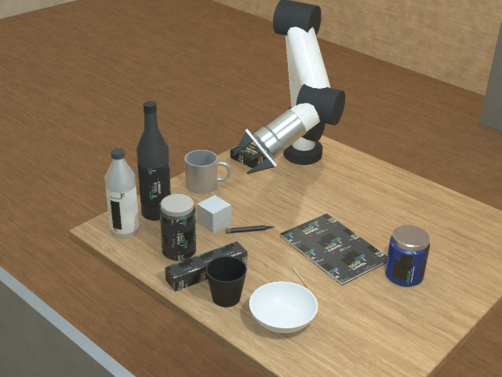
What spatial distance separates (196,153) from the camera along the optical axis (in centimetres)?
188.3

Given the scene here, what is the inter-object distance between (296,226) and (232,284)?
0.34m

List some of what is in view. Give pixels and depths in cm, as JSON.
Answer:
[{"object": "box", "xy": [249, 155], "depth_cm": 197.4}, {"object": "bowl", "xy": [283, 306], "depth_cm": 148.9}]

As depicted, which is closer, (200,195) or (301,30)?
(301,30)

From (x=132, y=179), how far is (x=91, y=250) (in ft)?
0.67

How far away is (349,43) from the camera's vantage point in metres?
4.36

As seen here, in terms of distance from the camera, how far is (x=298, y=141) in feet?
6.50

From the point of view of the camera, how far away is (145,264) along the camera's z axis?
1606 mm

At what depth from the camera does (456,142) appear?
3379mm

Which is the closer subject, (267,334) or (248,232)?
(267,334)

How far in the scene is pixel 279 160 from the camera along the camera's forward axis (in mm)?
2012

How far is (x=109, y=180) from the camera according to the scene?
5.270 ft

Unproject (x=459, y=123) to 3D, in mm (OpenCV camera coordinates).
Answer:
(1048, -326, 3547)

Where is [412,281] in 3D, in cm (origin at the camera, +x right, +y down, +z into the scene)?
(35.5, 20.4, 154.4)

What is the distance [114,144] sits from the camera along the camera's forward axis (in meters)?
3.29

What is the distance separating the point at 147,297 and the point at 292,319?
1.05 m

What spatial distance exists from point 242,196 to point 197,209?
0.563ft

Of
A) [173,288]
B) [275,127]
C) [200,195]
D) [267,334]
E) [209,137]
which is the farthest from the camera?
[209,137]
